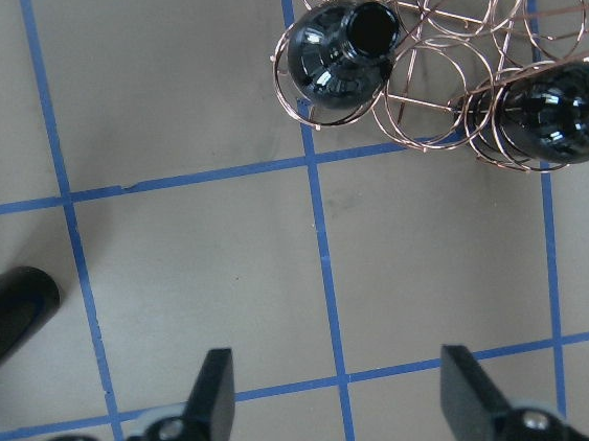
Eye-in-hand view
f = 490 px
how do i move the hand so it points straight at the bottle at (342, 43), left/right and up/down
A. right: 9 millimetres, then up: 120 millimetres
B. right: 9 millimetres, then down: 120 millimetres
A. right: 9 millimetres, then up: 120 millimetres
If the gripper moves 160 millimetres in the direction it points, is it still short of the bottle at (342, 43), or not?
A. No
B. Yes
A. No
